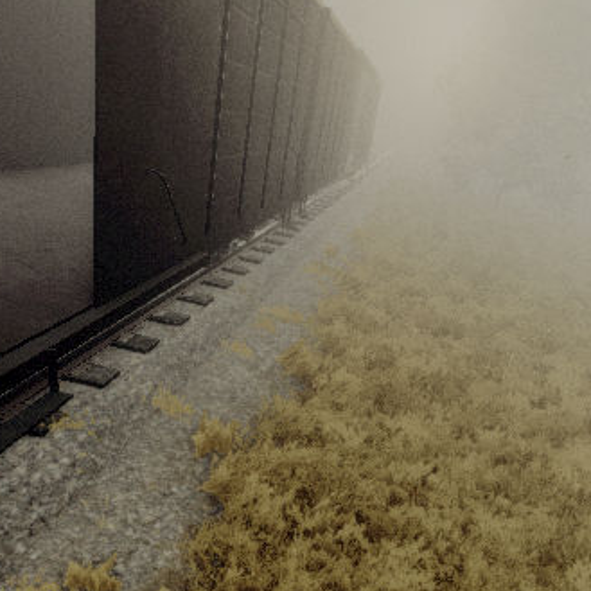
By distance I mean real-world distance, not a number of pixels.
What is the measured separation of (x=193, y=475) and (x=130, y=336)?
2.70 m

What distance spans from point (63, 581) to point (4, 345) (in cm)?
162

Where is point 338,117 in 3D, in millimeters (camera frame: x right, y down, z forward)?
(1328, -4663, 16628)

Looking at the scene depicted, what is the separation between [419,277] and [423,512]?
1056cm

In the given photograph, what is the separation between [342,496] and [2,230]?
4.32 m

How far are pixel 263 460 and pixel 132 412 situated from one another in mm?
1623

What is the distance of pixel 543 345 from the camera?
1134 cm

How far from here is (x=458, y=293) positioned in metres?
14.0

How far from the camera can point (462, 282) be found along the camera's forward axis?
14716 mm

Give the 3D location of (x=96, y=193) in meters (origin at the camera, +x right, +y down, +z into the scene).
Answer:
(-1.39, -0.69, 4.76)

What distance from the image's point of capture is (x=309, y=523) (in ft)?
16.4

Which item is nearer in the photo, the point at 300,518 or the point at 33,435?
the point at 300,518

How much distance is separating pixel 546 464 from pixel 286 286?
6.36 m

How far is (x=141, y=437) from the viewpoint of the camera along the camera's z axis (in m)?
5.82

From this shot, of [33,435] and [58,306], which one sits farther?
[33,435]

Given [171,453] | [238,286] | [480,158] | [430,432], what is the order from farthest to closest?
1. [480,158]
2. [238,286]
3. [430,432]
4. [171,453]

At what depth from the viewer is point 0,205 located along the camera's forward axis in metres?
7.56

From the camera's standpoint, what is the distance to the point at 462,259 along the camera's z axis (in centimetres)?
1789

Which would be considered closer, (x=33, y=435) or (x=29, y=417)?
(x=29, y=417)

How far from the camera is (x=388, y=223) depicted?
21.0 meters

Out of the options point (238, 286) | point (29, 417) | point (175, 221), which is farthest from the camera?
point (238, 286)
